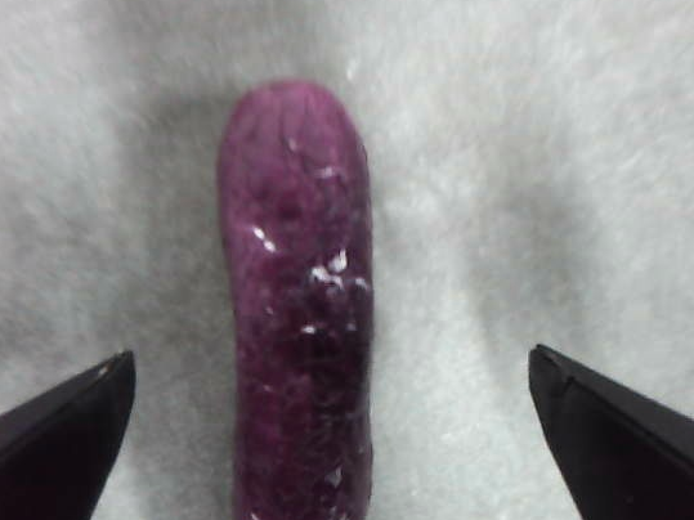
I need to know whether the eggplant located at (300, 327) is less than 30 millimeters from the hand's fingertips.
Yes

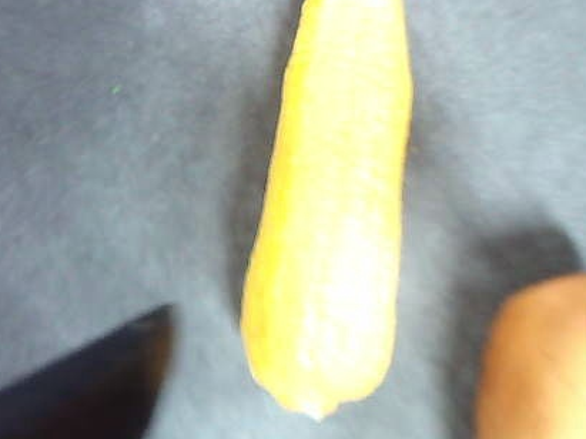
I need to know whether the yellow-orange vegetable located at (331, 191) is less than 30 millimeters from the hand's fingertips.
No

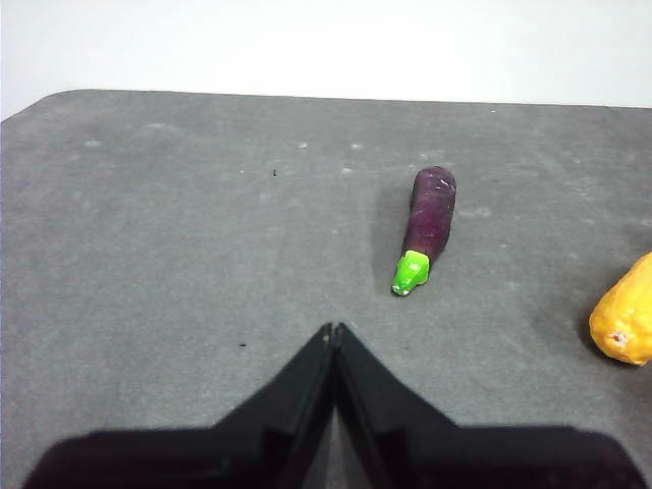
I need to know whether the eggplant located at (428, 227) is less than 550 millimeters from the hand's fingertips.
Yes

